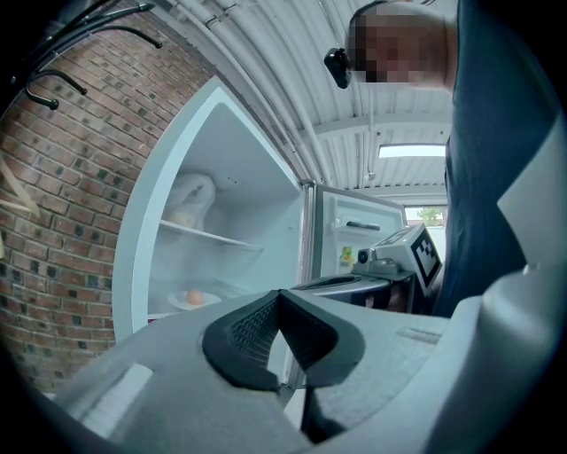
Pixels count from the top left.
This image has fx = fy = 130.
Where in the image do you see the white plate, and how far from the camera (in cm)? Answer in JSON.
Answer:
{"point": [181, 301], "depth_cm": 30.1}
